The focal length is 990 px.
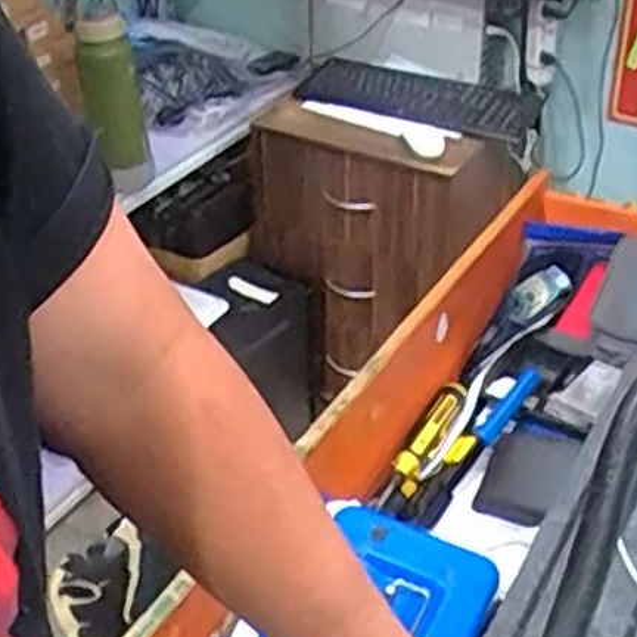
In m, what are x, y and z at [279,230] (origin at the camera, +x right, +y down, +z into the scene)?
(-0.076, -0.172, 1.938)

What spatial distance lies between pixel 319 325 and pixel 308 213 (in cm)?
23.3

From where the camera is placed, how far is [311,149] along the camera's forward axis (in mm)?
1827

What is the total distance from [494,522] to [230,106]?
118.2cm

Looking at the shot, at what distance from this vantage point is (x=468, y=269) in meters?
1.196

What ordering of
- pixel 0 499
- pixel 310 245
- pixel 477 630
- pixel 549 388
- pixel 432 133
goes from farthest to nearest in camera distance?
pixel 310 245, pixel 432 133, pixel 549 388, pixel 477 630, pixel 0 499

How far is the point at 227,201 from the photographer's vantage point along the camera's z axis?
2.005 meters

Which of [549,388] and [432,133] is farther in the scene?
[432,133]

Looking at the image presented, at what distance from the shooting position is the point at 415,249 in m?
1.780

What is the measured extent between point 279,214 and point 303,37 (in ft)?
1.322

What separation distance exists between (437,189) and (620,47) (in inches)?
18.15

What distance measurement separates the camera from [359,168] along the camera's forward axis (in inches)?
70.06

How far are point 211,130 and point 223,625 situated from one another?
1.301 metres

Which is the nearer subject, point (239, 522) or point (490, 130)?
point (239, 522)

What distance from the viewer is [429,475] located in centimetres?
108.6

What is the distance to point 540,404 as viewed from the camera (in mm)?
1135

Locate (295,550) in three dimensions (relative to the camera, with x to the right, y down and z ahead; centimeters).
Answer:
(-1.0, 10.6, 46.4)

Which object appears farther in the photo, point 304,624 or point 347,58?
point 347,58

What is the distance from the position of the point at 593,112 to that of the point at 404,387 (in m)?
1.001

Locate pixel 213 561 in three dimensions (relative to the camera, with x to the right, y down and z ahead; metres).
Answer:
(-0.048, 0.110, 0.463)

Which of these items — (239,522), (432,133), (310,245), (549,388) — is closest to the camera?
(239,522)

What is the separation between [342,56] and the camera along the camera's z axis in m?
1.999

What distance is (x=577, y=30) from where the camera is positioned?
1.775 m
